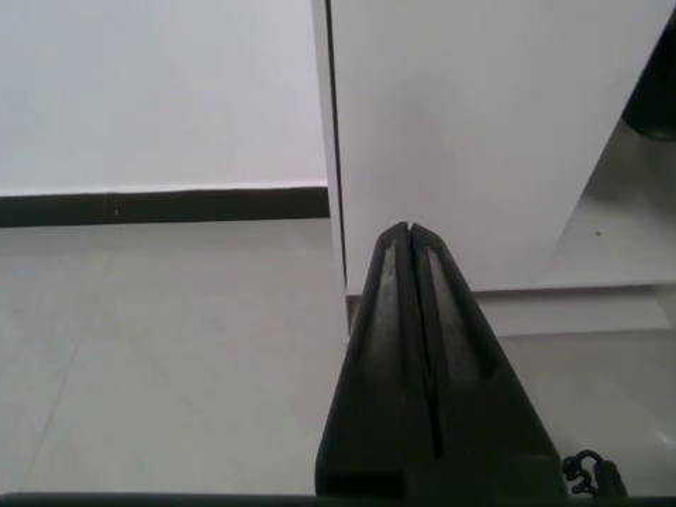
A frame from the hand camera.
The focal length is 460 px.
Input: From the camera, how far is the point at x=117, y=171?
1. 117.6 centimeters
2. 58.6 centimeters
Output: 2
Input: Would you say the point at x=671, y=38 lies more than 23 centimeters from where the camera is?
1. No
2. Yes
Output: 2
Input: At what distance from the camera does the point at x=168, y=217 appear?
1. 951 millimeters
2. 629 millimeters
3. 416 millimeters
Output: 2
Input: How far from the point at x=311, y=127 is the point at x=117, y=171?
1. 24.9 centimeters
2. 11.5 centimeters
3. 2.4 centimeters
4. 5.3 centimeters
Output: 1
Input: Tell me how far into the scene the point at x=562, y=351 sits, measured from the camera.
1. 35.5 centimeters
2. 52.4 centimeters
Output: 2
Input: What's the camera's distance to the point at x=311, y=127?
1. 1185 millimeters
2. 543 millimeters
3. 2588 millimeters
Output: 2
